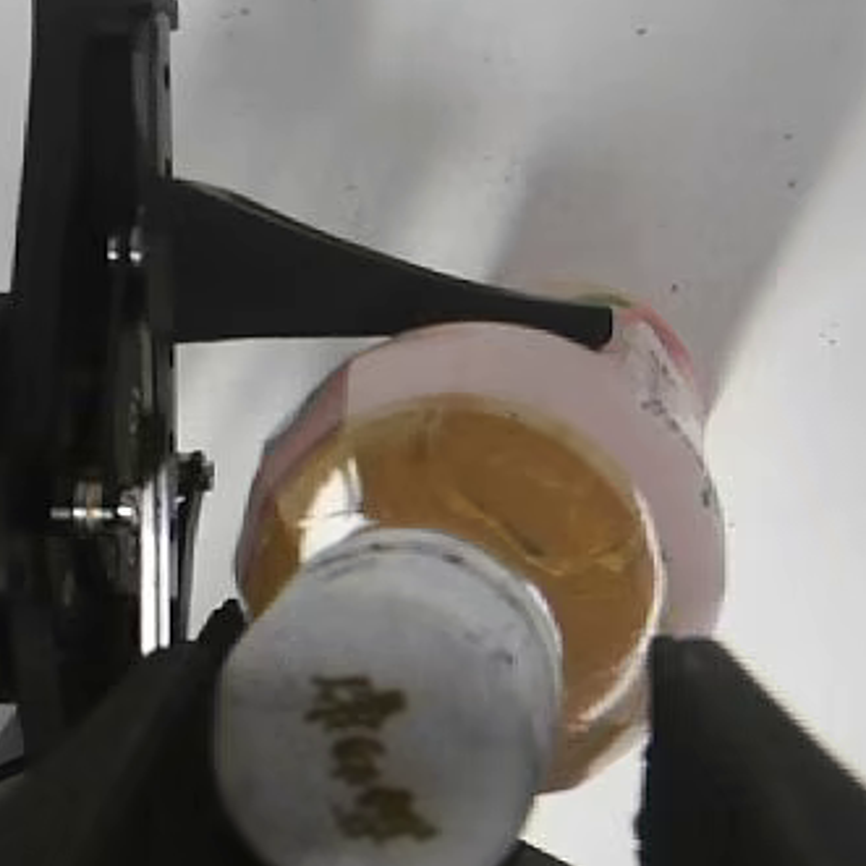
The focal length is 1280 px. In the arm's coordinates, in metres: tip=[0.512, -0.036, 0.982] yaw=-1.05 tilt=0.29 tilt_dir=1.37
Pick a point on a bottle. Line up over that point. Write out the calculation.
Bottle: at (485, 516)
Where the gripper would land: (436, 738)
Offset right in the picture ≈ 0.000 m
Offset up in the picture ≈ 0.015 m
Picture right, in the arm's axes = (cos(yaw), sin(yaw)) = (cos(-1.05), sin(-1.05)) = (0.498, -0.867)
Picture up, in the arm's axes = (-sin(yaw), cos(yaw)) = (0.867, 0.498)
Move = offset right * picture right + offset up * picture up = 0.000 * (0.498, -0.867) + 0.015 * (0.867, 0.498) = (0.013, 0.007) m
Target = tip + move = (0.512, -0.036) + (0.013, 0.007) = (0.525, -0.029) m
Length of the move = sqrt(0.013^2 + 0.007^2) = 0.015 m
Already lined up (within 0.02 m)? 0.015 < 0.02, so yes
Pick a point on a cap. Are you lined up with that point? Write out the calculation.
Cap: at (393, 694)
Where the gripper would land: (436, 738)
Offset right in the picture ≈ -0.001 m
Offset up in the picture ≈ 0.010 m
Picture right, in the arm's axes = (cos(yaw), sin(yaw)) = (cos(-1.05), sin(-1.05)) = (0.498, -0.867)
Picture up, in the arm's axes = (-sin(yaw), cos(yaw)) = (0.867, 0.498)
Move = offset right * picture right + offset up * picture up = -0.001 * (0.498, -0.867) + 0.010 * (0.867, 0.498) = (0.008, 0.006) m
Target = tip + move = (0.512, -0.036) + (0.008, 0.006) = (0.520, -0.030) m
Length of the move = sqrt(0.008^2 + 0.006^2) = 0.010 m
Lined up (within 0.02 m)? 0.010 < 0.02, so yes
